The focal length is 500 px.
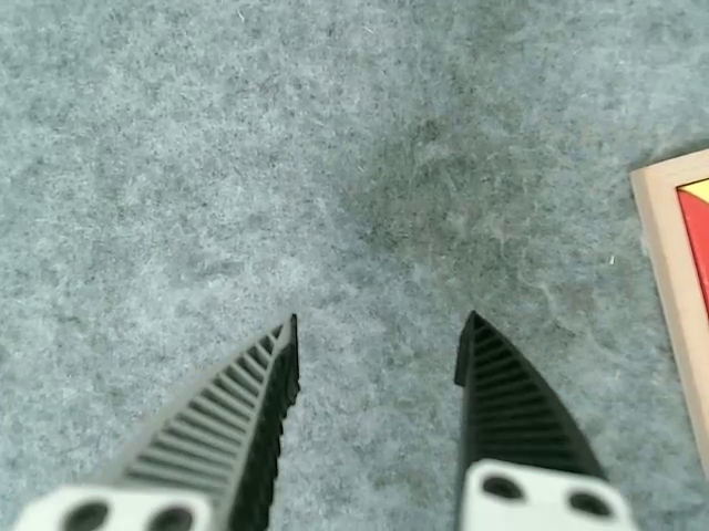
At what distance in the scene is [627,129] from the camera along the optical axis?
172 millimetres

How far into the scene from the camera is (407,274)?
0.174m

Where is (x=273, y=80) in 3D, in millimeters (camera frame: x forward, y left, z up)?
(172, 24, 61)

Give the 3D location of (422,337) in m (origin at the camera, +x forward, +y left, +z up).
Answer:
(0.175, -0.028, -0.027)

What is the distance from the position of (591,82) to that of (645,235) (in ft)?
0.181

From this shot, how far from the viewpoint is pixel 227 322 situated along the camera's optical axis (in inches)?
6.91

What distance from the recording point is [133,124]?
0.172m

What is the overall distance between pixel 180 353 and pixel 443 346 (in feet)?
0.302

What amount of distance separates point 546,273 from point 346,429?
88 millimetres

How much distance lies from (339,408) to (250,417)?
0.090 metres

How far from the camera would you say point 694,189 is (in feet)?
0.543

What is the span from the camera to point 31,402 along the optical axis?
0.584ft

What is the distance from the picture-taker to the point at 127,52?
0.171 meters

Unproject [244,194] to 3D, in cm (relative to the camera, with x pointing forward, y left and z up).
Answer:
(17.3, 3.4, 2.2)

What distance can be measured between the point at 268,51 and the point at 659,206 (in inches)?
5.55

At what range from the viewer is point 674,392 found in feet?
0.583

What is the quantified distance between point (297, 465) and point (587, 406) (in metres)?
0.104

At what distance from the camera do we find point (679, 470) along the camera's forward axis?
180mm
